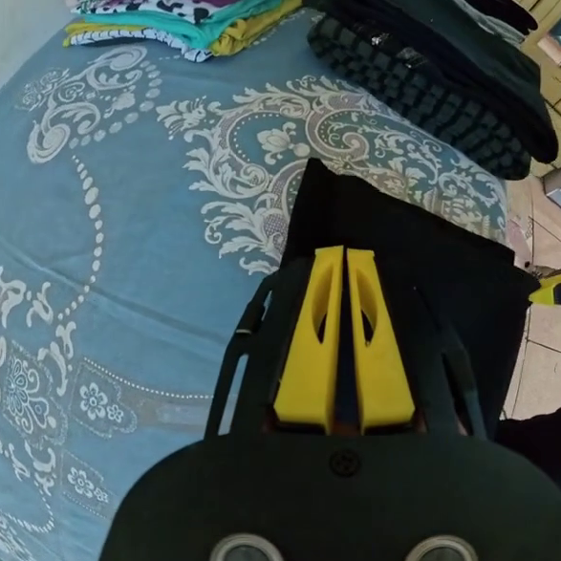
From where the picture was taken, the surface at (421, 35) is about 21.3 cm away.
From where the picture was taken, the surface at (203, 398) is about 25.8 cm away.
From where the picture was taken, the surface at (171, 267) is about 28.0 cm away.
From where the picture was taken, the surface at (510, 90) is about 20.1 cm away.
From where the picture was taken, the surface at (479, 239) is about 29.0 cm away.
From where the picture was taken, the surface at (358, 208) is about 29.7 cm away.
